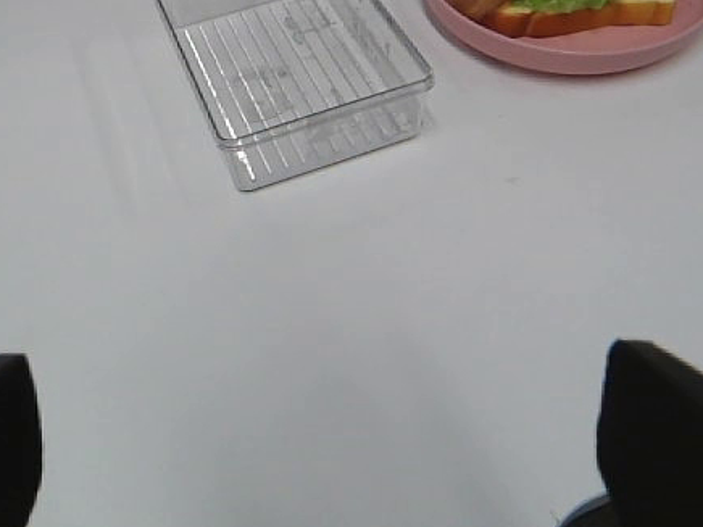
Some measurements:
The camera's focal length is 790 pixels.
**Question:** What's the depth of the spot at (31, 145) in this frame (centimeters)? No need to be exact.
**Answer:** Looks like 50 cm.

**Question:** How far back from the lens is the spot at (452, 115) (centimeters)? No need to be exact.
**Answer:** It's about 51 cm away.

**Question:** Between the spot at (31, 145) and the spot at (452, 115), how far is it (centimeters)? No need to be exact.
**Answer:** About 27 cm.

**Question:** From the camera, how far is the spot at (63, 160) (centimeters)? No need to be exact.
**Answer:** It's about 49 cm away.

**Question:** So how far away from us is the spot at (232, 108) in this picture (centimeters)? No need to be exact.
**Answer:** 52 cm, roughly.

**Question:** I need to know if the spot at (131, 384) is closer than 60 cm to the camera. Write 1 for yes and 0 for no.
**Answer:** 1

